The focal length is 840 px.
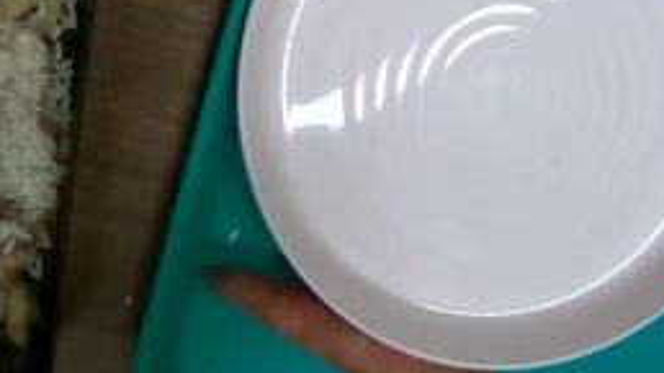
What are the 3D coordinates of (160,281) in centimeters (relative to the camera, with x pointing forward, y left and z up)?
(27.5, 5.7, -3.2)

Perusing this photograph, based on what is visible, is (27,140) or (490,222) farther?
(490,222)

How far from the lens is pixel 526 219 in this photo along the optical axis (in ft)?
0.99

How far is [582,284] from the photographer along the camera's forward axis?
0.31 metres

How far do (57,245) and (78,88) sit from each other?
52 mm

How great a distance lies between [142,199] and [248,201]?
3.6 cm

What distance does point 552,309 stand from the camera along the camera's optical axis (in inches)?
12.00

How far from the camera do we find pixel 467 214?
0.977ft

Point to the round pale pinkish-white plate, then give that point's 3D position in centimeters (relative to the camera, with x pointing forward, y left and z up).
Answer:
(513,75), at (29.3, -6.3, 3.8)

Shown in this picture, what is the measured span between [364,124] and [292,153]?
0.087 feet

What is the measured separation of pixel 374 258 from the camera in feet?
0.97

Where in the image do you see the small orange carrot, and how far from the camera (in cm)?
(377, 361), 28.2 cm

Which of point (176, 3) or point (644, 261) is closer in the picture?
point (176, 3)

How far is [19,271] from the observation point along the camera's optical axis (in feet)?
0.91

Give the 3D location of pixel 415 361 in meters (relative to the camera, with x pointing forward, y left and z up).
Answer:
(0.286, -0.029, -0.061)

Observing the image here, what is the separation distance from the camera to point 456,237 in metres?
0.30

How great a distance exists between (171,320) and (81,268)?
0.117 ft

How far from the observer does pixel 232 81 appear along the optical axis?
277 millimetres
